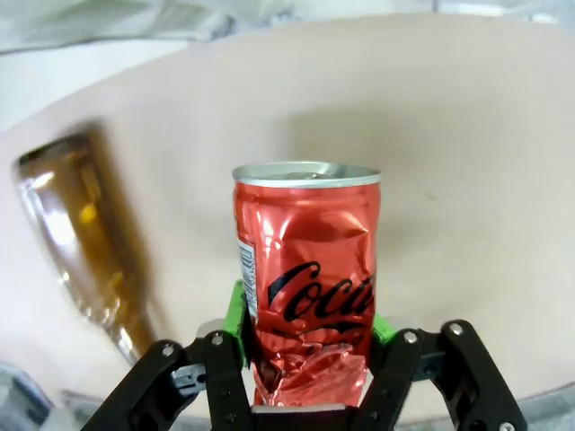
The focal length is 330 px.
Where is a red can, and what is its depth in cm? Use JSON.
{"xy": [308, 215], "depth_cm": 9.3}
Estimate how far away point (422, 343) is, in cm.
9.7
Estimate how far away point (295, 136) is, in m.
0.16
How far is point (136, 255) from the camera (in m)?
0.19
